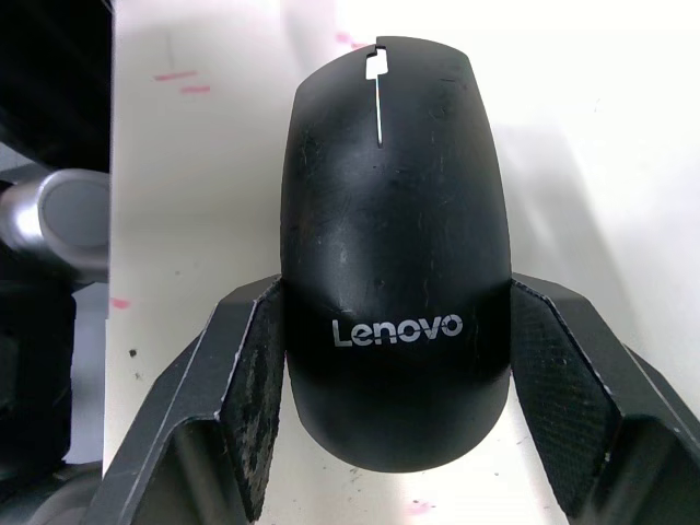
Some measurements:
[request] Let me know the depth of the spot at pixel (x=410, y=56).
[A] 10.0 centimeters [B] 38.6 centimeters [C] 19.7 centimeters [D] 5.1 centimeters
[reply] A
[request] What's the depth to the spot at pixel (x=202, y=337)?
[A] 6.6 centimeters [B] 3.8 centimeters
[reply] A
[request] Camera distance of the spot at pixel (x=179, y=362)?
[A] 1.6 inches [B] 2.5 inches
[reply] B
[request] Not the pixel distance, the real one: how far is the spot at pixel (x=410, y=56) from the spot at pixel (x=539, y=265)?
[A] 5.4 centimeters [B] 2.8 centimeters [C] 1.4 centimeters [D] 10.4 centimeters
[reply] D
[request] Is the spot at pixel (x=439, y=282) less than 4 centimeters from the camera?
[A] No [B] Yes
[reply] A
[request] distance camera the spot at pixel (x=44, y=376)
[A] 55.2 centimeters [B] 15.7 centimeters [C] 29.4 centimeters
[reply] C
